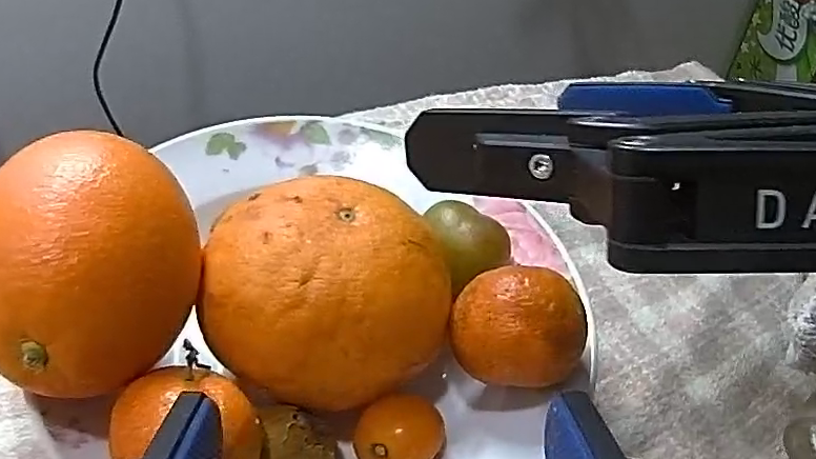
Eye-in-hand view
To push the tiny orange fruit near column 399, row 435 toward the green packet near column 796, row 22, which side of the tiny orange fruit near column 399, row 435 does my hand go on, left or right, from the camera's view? left
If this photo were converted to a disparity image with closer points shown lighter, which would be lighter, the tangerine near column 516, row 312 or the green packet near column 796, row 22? the tangerine
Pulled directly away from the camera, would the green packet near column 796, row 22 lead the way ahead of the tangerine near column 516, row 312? yes
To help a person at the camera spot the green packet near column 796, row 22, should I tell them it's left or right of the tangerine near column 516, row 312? right
